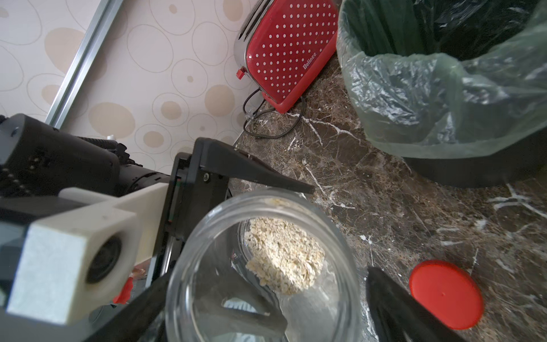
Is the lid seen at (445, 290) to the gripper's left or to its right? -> right
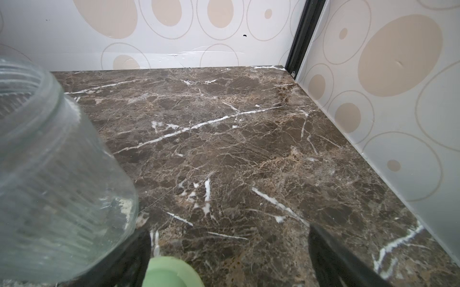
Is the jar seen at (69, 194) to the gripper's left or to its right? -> left
